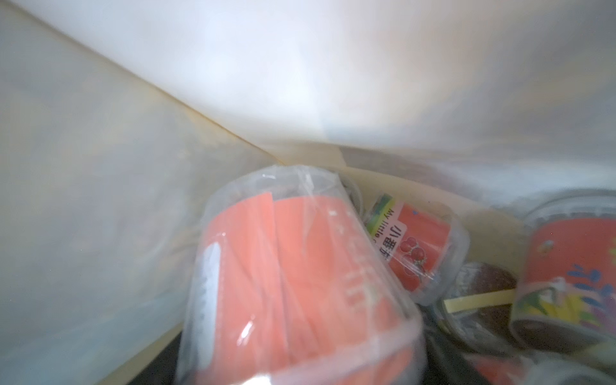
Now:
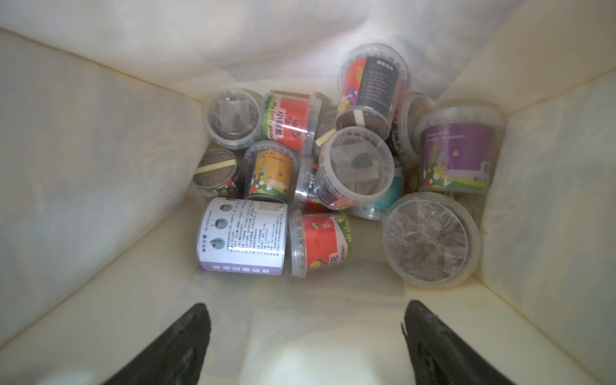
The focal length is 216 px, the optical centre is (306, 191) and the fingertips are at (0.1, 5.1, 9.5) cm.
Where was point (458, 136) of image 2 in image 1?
out of view
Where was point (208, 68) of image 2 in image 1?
[323, 143]
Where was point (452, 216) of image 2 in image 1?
out of view
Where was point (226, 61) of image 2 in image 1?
[356, 144]
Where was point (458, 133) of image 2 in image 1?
out of view
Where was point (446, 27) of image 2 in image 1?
out of view
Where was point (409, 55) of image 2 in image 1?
out of view
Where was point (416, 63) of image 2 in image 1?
out of view
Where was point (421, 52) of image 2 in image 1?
out of view
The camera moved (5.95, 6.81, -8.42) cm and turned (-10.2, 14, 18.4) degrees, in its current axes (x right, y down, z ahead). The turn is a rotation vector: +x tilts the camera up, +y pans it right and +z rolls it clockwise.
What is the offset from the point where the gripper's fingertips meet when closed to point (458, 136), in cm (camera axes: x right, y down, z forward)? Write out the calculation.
Same point in image 1: out of view, so can't triangulate
Estimated depth ≈ 18.8 cm
Right of the camera ≈ 13.3 cm
Down from the camera ≈ -4.5 cm
Offset = (right, down, depth) - fingertips = (13.3, -4.5, 18.8) - (0.1, 5.1, 9.5) = (13.2, -9.6, 9.3) cm
Would closing now pinch that exact spot? no
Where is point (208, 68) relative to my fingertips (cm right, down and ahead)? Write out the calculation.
Same point in image 1: (323, 143)
Lens distortion: small, but non-square pixels can throw off triangulation
Estimated depth ≈ 21.0 cm
Right of the camera ≈ -9.6 cm
Down from the camera ≈ -11.1 cm
Offset = (right, down, depth) - fingertips = (-9.6, -11.1, 21.0) - (0.1, 5.1, 9.5) = (-9.7, -16.2, 11.5) cm
Would closing now pinch that exact spot? no
